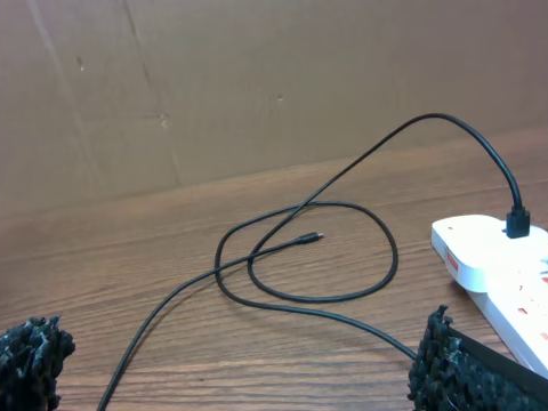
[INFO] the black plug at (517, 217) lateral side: Right
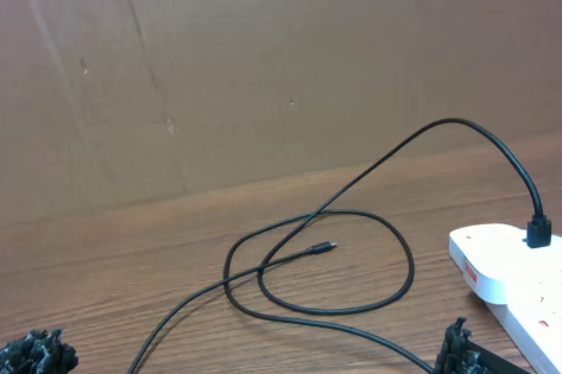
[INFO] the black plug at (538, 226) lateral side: Right
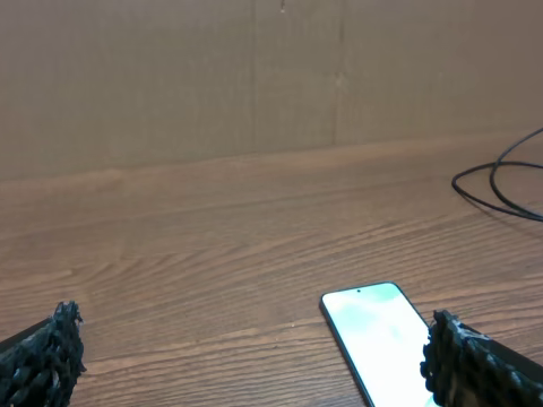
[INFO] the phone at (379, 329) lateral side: Right
